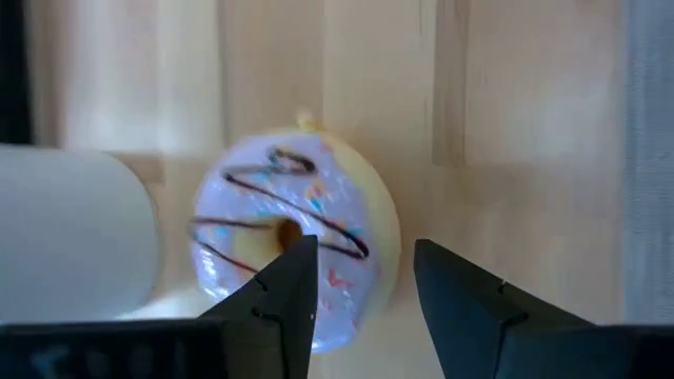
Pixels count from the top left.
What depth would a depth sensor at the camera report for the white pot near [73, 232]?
about 15.2 cm

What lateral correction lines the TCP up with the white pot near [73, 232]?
left by 13.1 cm

